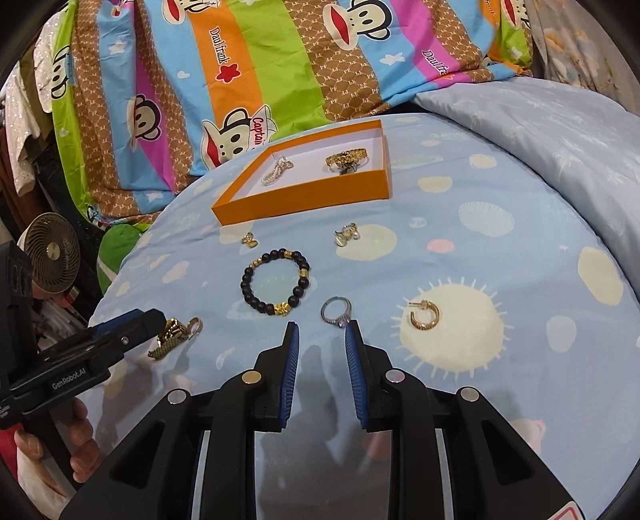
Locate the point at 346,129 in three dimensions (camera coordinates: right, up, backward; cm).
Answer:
(4.1, 23.1, -36.3)

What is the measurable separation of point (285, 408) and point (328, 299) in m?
0.10

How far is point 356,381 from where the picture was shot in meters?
0.09

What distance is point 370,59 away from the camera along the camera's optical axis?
0.45m

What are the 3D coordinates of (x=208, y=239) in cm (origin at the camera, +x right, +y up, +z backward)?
(-14.6, 3.8, -29.4)

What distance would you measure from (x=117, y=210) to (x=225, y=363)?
734 mm

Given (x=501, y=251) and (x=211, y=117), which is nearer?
(x=501, y=251)

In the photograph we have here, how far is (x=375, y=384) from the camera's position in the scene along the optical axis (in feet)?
0.25

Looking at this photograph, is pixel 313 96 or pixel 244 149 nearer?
pixel 313 96

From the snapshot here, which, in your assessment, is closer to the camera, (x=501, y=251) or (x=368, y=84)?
(x=501, y=251)

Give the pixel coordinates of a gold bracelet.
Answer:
(346, 158)

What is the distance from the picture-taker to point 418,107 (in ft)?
1.49

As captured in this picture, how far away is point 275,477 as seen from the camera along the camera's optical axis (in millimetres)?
96

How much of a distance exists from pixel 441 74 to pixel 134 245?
94.6 cm

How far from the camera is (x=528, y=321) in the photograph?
0.10 meters

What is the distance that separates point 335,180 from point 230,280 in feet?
0.44

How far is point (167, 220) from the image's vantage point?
0.42 meters

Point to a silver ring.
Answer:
[337, 312]

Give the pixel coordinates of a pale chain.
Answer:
(277, 170)

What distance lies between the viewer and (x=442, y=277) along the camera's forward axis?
148 millimetres
